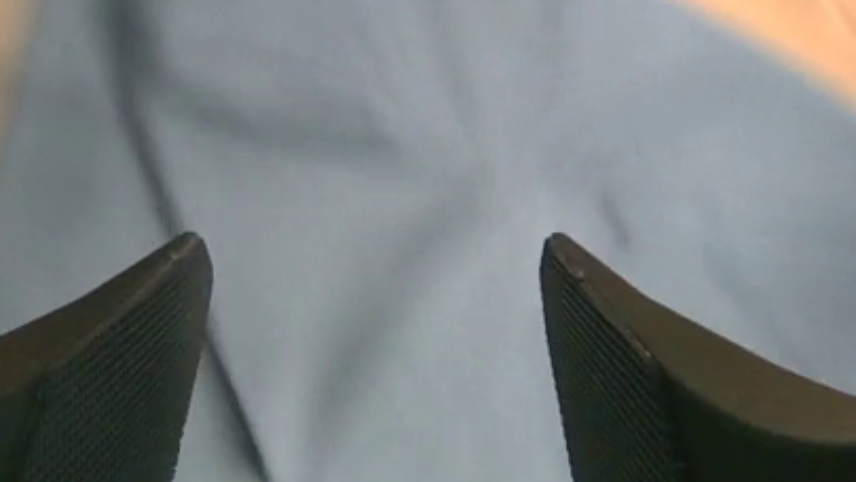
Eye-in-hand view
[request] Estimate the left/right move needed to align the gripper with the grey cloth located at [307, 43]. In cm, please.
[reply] 2.2 cm to the left
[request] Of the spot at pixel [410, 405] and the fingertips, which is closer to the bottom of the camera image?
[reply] The spot at pixel [410, 405]
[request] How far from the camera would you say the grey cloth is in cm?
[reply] Roughly 24.0 cm
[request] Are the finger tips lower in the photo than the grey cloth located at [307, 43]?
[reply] Yes
